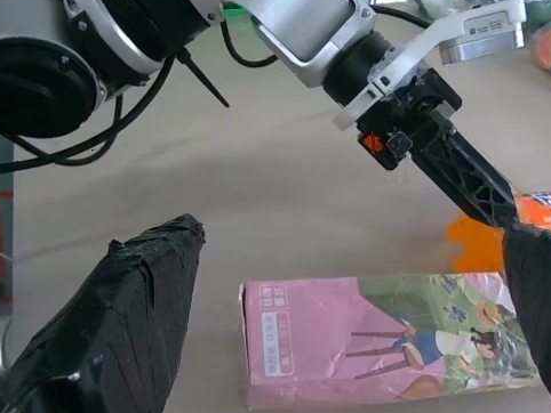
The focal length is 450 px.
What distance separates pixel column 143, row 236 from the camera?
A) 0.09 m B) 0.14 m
A
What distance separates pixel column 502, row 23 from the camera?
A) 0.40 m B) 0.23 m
B
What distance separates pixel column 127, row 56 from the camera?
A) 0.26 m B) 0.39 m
A
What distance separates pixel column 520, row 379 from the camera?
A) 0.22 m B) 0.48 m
A
